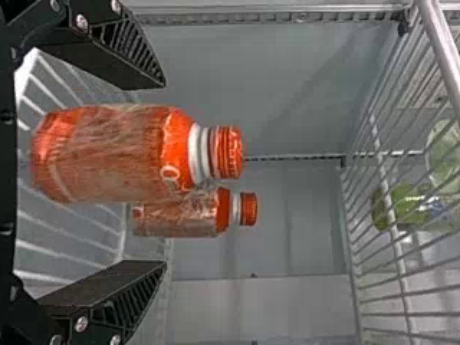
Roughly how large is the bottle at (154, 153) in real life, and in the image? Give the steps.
Actual size ≈ 13.1 cm
Edges: (32, 153), (242, 153)
Size in pixels = 242 − 32 = 210 px
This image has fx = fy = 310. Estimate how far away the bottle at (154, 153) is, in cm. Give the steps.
Distance from the camera = focal length × actual size / size in pixels = 310 × 13.1 / 210 = 19.3 cm
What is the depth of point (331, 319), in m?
0.45
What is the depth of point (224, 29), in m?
0.29
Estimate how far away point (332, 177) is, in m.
0.55
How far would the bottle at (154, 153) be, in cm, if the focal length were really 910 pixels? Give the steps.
Distance from the camera = focal length × actual size / size in pixels = 910 × 13.1 / 210 = 56.8 cm
